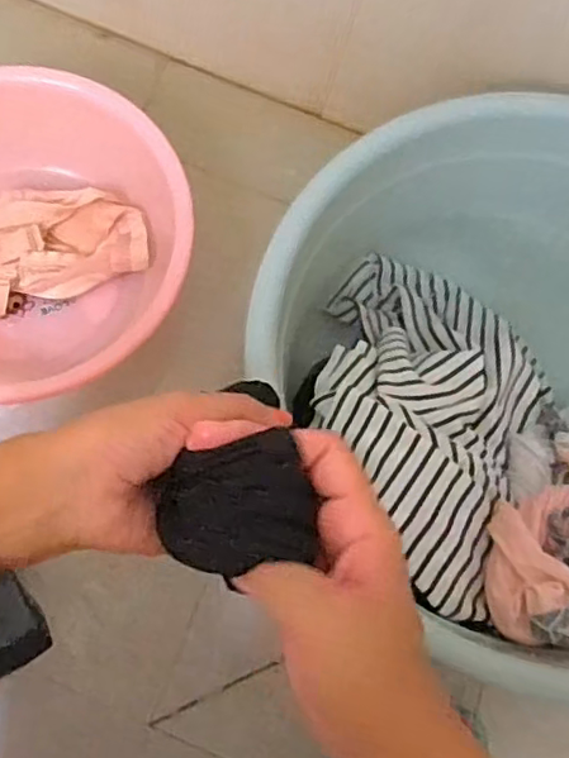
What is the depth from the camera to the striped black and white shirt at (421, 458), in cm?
70.9
